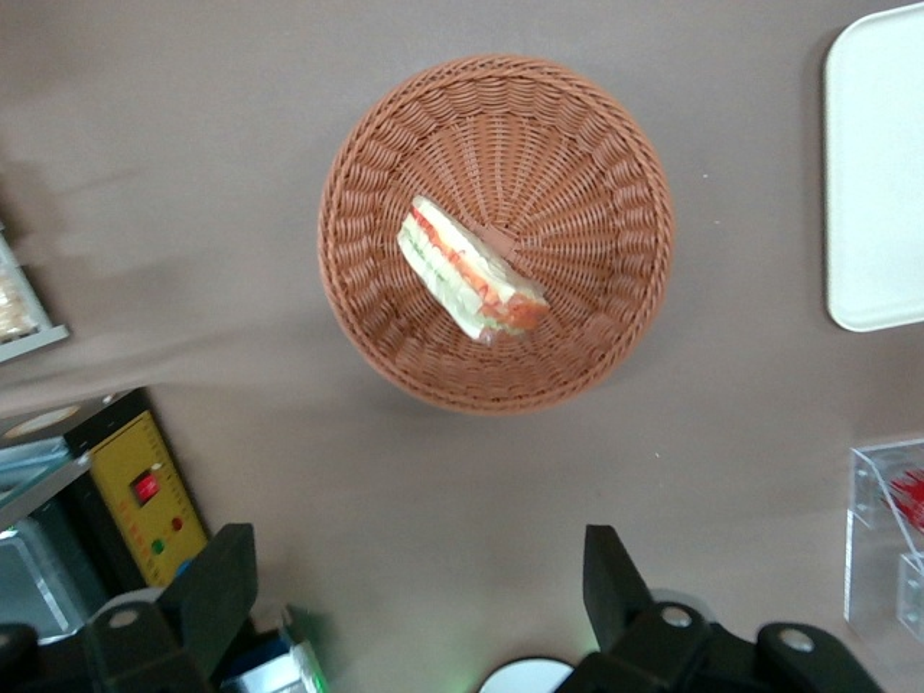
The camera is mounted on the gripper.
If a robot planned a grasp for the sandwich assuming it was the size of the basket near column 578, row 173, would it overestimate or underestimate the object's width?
overestimate
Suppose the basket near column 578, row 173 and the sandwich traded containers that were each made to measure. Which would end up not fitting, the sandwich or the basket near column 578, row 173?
the basket
